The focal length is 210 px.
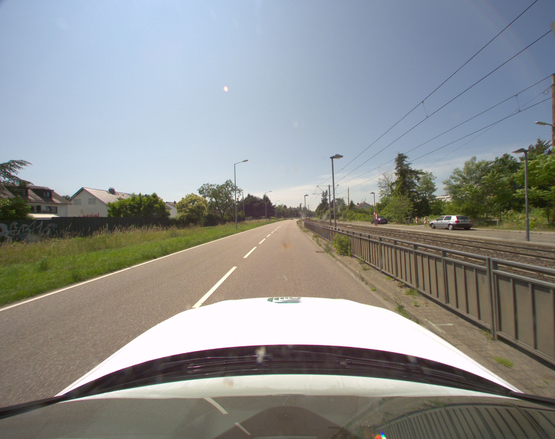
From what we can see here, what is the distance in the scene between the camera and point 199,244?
41.8ft

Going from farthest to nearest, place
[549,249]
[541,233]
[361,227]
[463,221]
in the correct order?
[361,227], [463,221], [541,233], [549,249]

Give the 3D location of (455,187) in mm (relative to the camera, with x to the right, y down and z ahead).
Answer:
(18641, -3289, 22243)

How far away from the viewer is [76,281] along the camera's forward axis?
536 cm

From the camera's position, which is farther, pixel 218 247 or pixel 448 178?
pixel 448 178

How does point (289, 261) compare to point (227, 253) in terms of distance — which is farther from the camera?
point (227, 253)

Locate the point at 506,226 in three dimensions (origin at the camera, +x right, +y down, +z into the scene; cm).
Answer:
(1944, 70, 1797)

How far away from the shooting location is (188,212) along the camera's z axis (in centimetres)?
2999

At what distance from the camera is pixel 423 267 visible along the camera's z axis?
3.63 meters

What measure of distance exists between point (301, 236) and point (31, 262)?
44.3 ft

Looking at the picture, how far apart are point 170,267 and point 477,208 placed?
27.3 metres

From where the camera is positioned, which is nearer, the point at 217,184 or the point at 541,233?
the point at 541,233

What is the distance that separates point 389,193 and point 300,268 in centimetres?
6085

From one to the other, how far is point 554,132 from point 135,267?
29.9 feet

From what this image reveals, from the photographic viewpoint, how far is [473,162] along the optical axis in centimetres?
2191

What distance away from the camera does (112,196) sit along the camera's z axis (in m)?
56.5

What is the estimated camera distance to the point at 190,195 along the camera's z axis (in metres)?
32.3

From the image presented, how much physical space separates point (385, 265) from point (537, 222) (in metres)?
20.6

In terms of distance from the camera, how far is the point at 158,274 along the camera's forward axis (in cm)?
581

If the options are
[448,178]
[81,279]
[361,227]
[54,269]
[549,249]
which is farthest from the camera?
[361,227]

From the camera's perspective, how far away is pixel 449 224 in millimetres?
20200

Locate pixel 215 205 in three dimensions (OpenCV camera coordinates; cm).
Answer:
(-1419, -265, 4445)

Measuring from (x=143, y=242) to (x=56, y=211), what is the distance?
4745 centimetres
